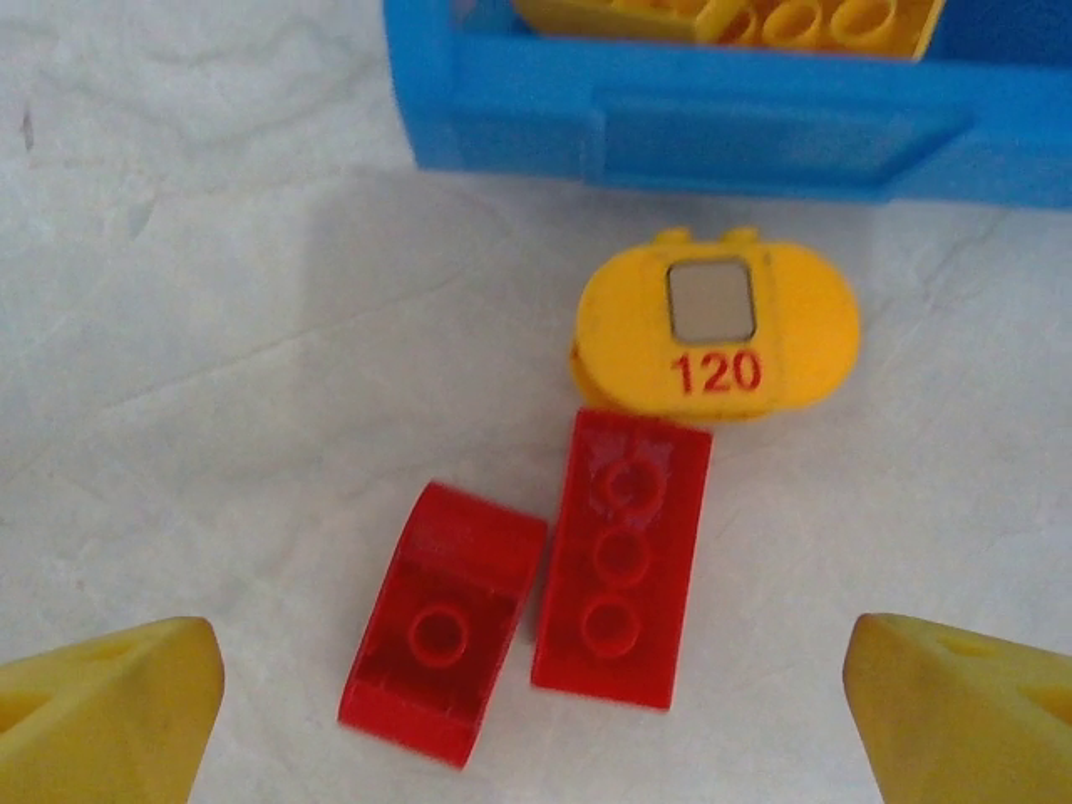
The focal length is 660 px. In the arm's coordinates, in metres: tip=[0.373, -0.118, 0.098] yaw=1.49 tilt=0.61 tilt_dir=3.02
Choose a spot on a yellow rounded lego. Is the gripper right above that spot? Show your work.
Yellow rounded lego: pixel (734, 327)
Going straight down, the gripper lands at: (523, 597)
Offset right in the picture ≈ 0.046 m
Offset up in the picture ≈ 0.059 m
Picture right, in the arm's axes = (cos(yaw), sin(yaw)) = (cos(1.49), sin(1.49)) = (0.081, 0.997)
Picture up, in the arm's axes = (-sin(yaw), cos(yaw)) = (-0.997, 0.081)
Move = offset right · picture right + offset up · picture up = 0.046 · (0.081, 0.997) + 0.059 · (-0.997, 0.081) = (-0.055, 0.051) m
Target = tip + move = (0.373, -0.118) + (-0.055, 0.051) = (0.318, -0.067) m
Length of the move = √((-0.055)² + 0.051²) = 0.075 m
Lined up (within 0.02 m)? 0.075 ≥ 0.02, so no
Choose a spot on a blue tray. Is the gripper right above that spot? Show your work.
Blue tray: pixel (968, 124)
Going straight down, the gripper lands at: (523, 597)
Offset right in the picture ≈ 0.086 m
Offset up in the picture ≈ 0.092 m
Picture right, in the arm's axes = (cos(yaw), sin(yaw)) = (cos(1.49), sin(1.49)) = (0.081, 0.997)
Picture up, in the arm's axes = (-sin(yaw), cos(yaw)) = (-0.997, 0.081)
Move = offset right · picture right + offset up · picture up = 0.086 · (0.081, 0.997) + 0.092 · (-0.997, 0.081) = (-0.085, 0.093) m
Target = tip + move = (0.373, -0.118) + (-0.085, 0.093) = (0.288, -0.025) m
Length of the move = √((-0.085)² + 0.093²) = 0.126 m
Lined up (within 0.02 m)? 0.126 ≥ 0.02, so no
